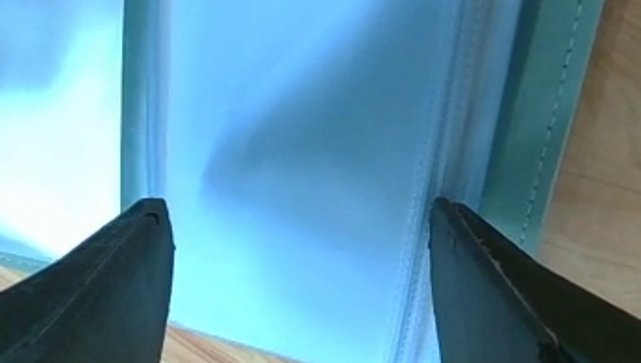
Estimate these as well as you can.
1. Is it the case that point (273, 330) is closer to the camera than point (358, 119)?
Nope.
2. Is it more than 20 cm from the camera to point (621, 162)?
Nope.
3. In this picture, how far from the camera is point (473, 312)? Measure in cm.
11.0 cm.
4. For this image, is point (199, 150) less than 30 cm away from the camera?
Yep.
